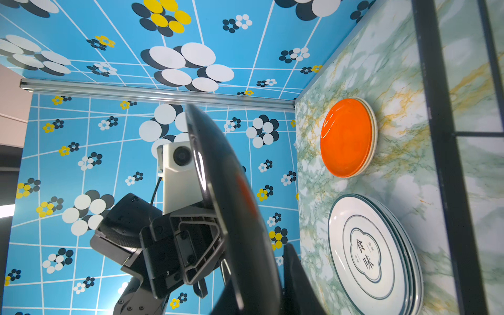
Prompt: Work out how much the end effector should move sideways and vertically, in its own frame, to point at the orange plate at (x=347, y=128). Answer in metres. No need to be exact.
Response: 0.17 right, then 0.03 down

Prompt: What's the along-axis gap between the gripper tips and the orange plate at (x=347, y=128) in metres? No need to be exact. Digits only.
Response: 0.28

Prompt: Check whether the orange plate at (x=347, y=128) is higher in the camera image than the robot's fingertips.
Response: yes

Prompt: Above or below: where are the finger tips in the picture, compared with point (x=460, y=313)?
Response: above

